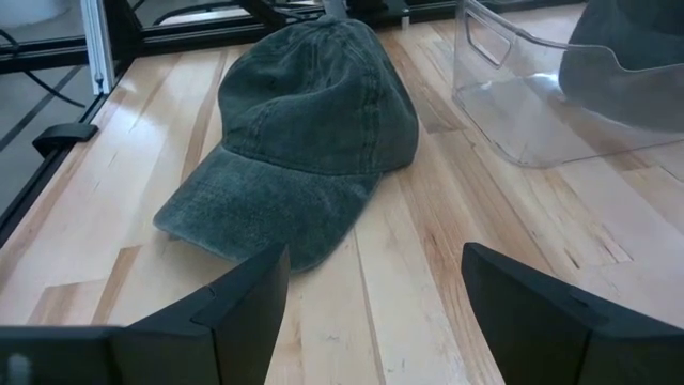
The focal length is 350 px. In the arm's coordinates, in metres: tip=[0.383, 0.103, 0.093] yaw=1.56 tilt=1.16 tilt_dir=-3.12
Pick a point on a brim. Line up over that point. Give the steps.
Brim: pixel (248, 203)
Spot straight below the gripper: (373, 376)
Error right in the picture ≈ -0.078 m
Error up in the picture ≈ 0.095 m
Picture right, in the arm's axes = (cos(yaw), sin(yaw)) = (cos(1.56), sin(1.56)) = (0.011, 1.000)
Picture up, in the arm's axes = (-sin(yaw), cos(yaw)) = (-1.000, 0.011)
Move = error right * picture right + error up * picture up = -0.078 * (0.011, 1.000) + 0.095 * (-1.000, 0.011) = (-0.096, -0.077) m
Goal = tip + move = (0.383, 0.103) + (-0.096, -0.077) = (0.287, 0.026) m
Length of the move = sqrt((-0.096)^2 + (-0.077)^2) = 0.123 m
Lined up to begin with (within 0.02 m)? 0.123 >= 0.02, so no
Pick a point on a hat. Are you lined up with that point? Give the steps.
Hat: pixel (319, 118)
Spot straight below the gripper: (373, 376)
Error right in the picture ≈ -0.032 m
Error up in the picture ≈ 0.152 m
Picture right, in the arm's axes = (cos(yaw), sin(yaw)) = (cos(1.56), sin(1.56)) = (0.011, 1.000)
Picture up, in the arm's axes = (-sin(yaw), cos(yaw)) = (-1.000, 0.011)
Move = error right * picture right + error up * picture up = -0.032 * (0.011, 1.000) + 0.152 * (-1.000, 0.011) = (-0.152, -0.030) m
Goal = tip + move = (0.383, 0.103) + (-0.152, -0.030) = (0.231, 0.073) m
Length of the move = sqrt((-0.152)^2 + (-0.030)^2) = 0.155 m
Lined up (within 0.02 m)? 0.155 >= 0.02, so no
